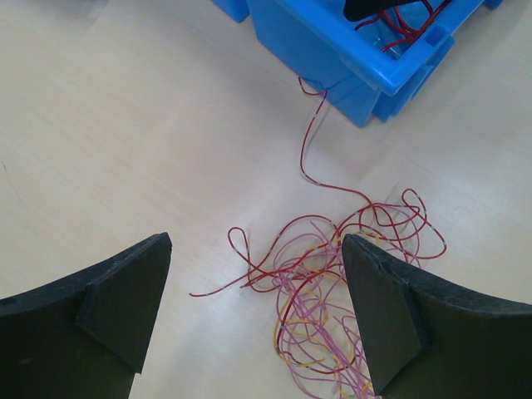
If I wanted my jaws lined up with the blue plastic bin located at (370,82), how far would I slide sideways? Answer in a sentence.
I need to move sideways to line up with the blue plastic bin located at (370,82), and the move is 6.2cm to the right.
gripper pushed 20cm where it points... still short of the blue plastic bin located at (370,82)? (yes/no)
no
